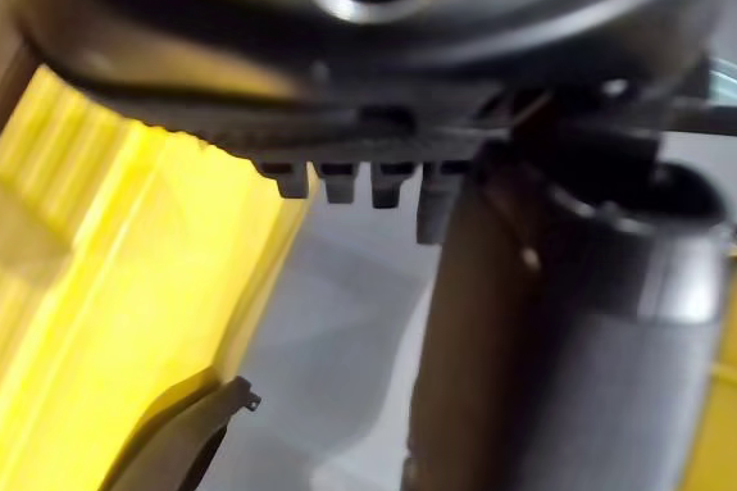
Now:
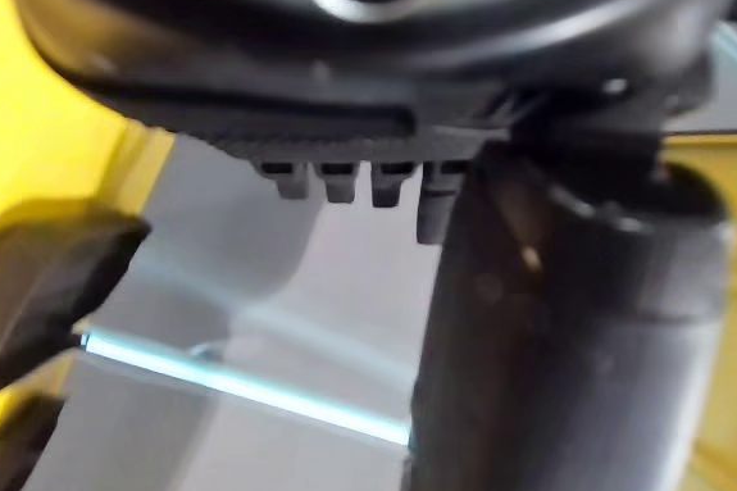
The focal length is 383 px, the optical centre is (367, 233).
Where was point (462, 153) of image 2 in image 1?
on the gripper
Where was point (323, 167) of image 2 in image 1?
on the gripper
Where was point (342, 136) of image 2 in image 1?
on the gripper
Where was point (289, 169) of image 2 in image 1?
on the gripper
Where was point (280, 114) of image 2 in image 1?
on the gripper
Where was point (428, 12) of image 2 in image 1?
moved
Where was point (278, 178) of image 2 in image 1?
on the gripper
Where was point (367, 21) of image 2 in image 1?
moved
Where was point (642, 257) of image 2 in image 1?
on the gripper
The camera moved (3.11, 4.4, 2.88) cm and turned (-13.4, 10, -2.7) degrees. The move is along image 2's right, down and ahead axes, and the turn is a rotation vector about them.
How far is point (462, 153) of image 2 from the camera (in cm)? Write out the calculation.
Same point in image 1: it moves with the camera, so can't triangulate
Estimated depth ≈ 7.9 cm
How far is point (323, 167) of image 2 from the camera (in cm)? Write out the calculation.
Same point in image 1: it moves with the camera, so can't triangulate
Estimated depth ≈ 12.1 cm
